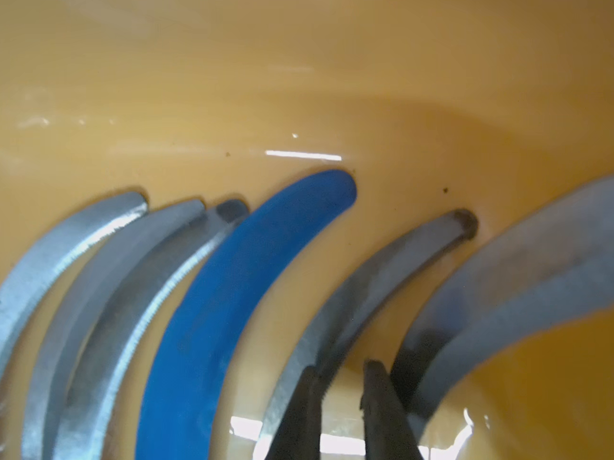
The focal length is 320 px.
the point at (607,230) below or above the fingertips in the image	above
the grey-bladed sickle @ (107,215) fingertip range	80 millimetres
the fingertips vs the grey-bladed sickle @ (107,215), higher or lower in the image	lower
